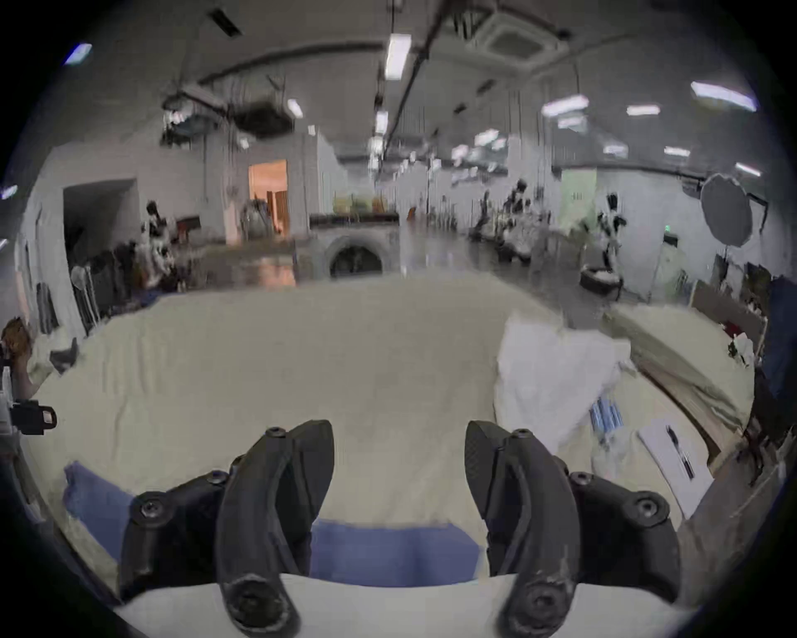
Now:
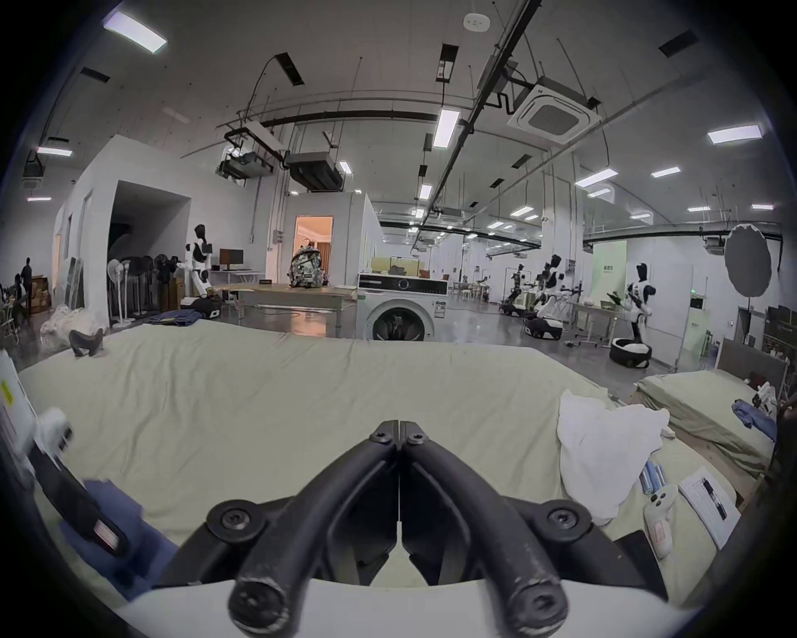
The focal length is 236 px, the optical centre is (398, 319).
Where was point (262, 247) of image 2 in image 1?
[218, 208]
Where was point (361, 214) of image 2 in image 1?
[315, 154]
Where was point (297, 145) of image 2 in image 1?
[239, 95]
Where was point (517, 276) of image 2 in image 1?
[484, 202]
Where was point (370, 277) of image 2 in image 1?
[321, 218]
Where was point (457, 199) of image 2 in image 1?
[418, 127]
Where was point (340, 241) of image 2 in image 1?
[296, 185]
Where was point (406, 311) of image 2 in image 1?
[363, 248]
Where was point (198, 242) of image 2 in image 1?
[152, 219]
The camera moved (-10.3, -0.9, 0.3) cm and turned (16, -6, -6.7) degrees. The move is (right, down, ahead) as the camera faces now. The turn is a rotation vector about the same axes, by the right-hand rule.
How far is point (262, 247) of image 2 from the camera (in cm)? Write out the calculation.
Same point in image 1: (218, 208)
Lens distortion: too large to triangulate
Depth ~ 532.5 cm
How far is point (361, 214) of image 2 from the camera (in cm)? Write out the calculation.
Same point in image 1: (315, 154)
Lens distortion: too large to triangulate
Depth ~ 606.0 cm
